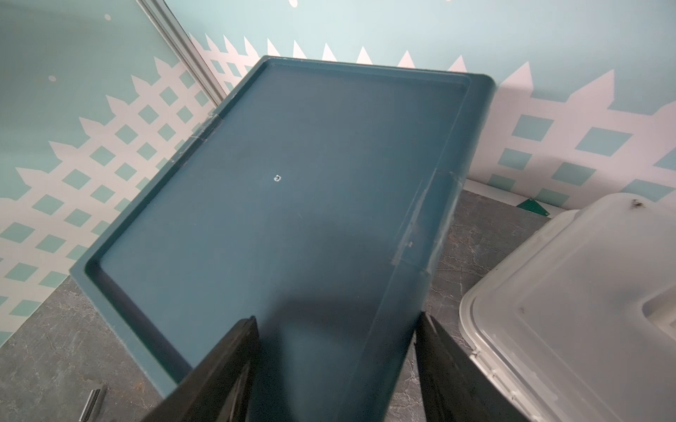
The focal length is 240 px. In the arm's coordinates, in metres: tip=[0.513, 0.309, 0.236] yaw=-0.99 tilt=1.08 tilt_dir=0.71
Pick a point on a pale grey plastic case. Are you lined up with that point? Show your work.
Pale grey plastic case: at (571, 310)
Spot straight below the gripper: (334, 338)
Offset right in the picture ≈ 0.133 m
Offset up in the picture ≈ 0.022 m
Picture right, in the arm's axes = (cos(yaw), sin(yaw)) = (cos(-0.99), sin(-0.99)) = (0.549, -0.836)
Picture up, in the arm's axes = (-sin(yaw), cos(yaw)) = (0.836, 0.549)
Move = offset right × picture right + offset up × picture up = 0.133 × (0.549, -0.836) + 0.022 × (0.836, 0.549) = (0.091, -0.099) m
Target = tip + move = (0.513, 0.309) + (0.091, -0.099) = (0.604, 0.210) m
Length of the move = √(0.091² + (-0.099)²) = 0.134 m
Lined up (within 0.02 m)? 0.134 ≥ 0.02, so no
